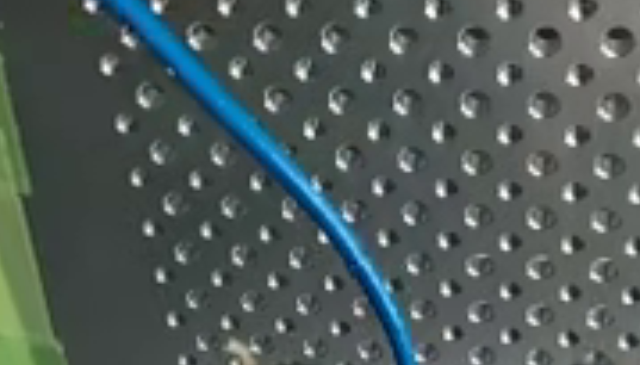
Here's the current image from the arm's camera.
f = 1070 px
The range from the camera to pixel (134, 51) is 13.2 inches.
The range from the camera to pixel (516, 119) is 12.6 inches.
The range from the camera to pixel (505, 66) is 12.4 inches.
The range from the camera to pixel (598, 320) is 14.1 inches.
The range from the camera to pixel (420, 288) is 14.3 inches.
